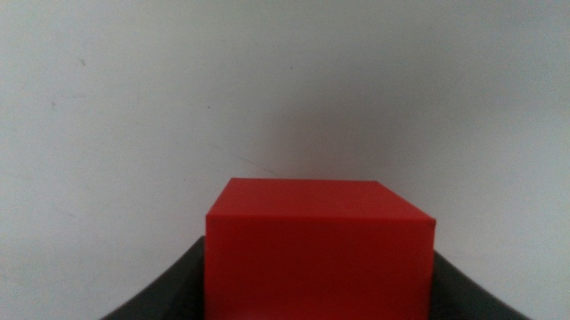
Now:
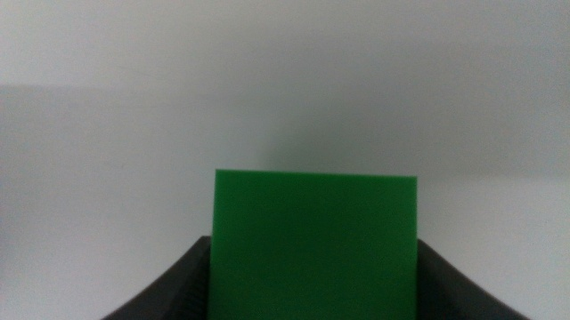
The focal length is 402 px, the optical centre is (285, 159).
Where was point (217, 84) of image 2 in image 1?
out of view
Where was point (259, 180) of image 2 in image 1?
moved
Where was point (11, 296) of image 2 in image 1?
out of view
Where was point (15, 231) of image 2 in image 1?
out of view
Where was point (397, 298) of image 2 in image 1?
on the gripper
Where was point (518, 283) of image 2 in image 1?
out of view
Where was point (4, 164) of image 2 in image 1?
out of view
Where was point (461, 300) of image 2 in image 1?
on the gripper
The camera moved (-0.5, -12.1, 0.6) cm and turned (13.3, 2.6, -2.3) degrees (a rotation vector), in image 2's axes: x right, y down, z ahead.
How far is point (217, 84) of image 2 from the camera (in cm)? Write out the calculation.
Match in image 1: out of view, so can't triangulate
Depth by eye ≈ 16.7 cm
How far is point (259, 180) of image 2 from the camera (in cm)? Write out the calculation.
Match in image 1: it moved, so can't triangulate
Depth by eye ≈ 10.6 cm
